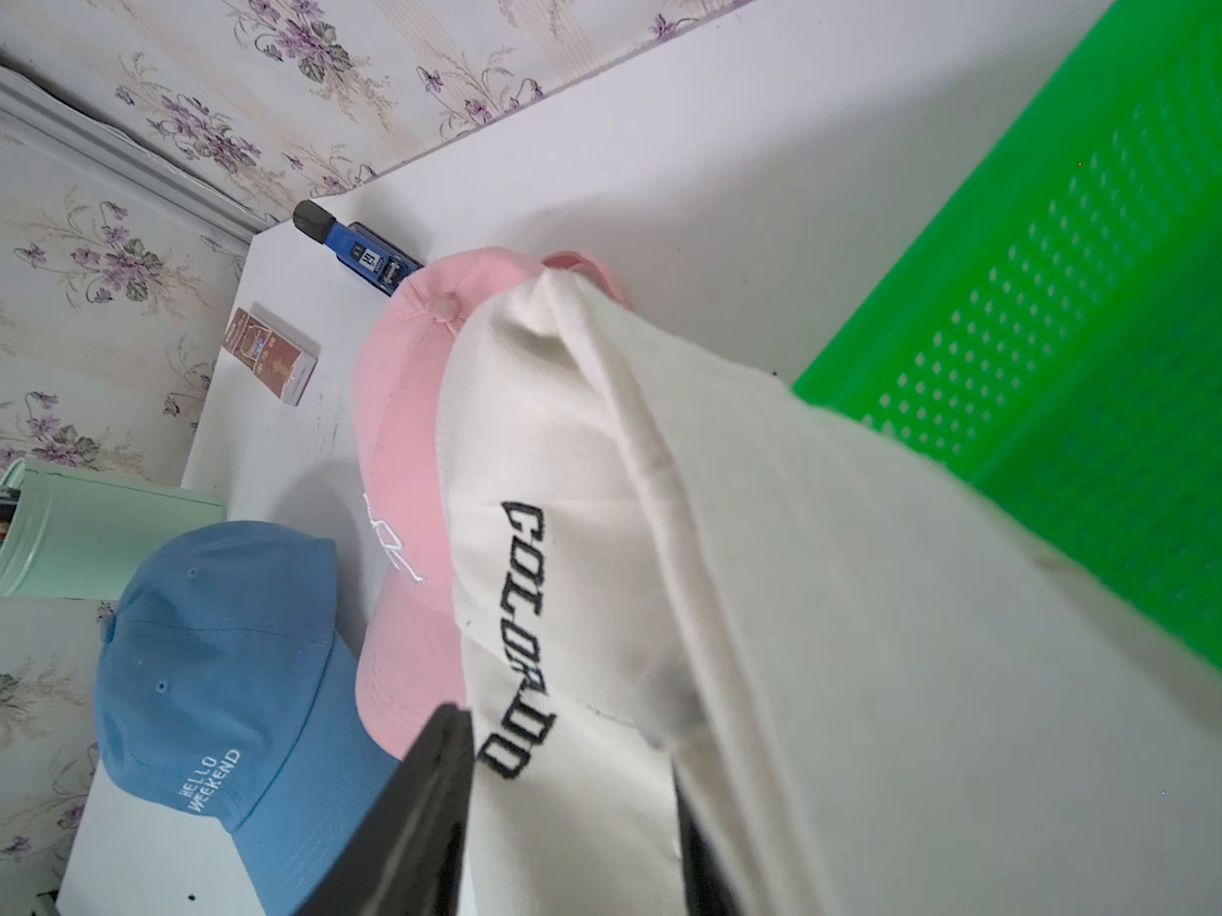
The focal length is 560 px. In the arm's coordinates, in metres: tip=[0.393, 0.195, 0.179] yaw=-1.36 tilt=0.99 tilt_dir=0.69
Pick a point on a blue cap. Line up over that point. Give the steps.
Blue cap: at (233, 738)
Spot straight below the gripper: (811, 687)
Offset right in the picture ≈ -0.312 m
Offset up in the picture ≈ -0.034 m
Picture right, in the arm's axes = (cos(yaw), sin(yaw)) = (cos(-1.36), sin(-1.36)) = (0.209, -0.978)
Picture up, in the arm's axes = (-sin(yaw), cos(yaw)) = (0.978, 0.209)
Move = offset right × picture right + offset up × picture up = -0.312 × (0.209, -0.978) + (-0.034) × (0.978, 0.209) = (-0.098, 0.298) m
Goal = tip + move = (0.393, 0.195) + (-0.098, 0.298) = (0.295, 0.493) m
Distance to move = √((-0.098)² + 0.298²) = 0.314 m
Lined up already (within 0.02 m)? 0.314 ≥ 0.02, so no
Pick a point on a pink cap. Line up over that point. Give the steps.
Pink cap: at (409, 665)
Spot straight below the gripper: (811, 687)
Offset right in the picture ≈ -0.200 m
Offset up in the picture ≈ 0.005 m
Picture right, in the arm's axes = (cos(yaw), sin(yaw)) = (cos(-1.36), sin(-1.36)) = (0.209, -0.978)
Picture up, in the arm's axes = (-sin(yaw), cos(yaw)) = (0.978, 0.209)
Move = offset right × picture right + offset up × picture up = -0.200 × (0.209, -0.978) + 0.005 × (0.978, 0.209) = (-0.037, 0.197) m
Goal = tip + move = (0.393, 0.195) + (-0.037, 0.197) = (0.356, 0.392) m
Distance to move = √((-0.037)² + 0.197²) = 0.200 m
Lined up already (within 0.02 m)? 0.200 ≥ 0.02, so no
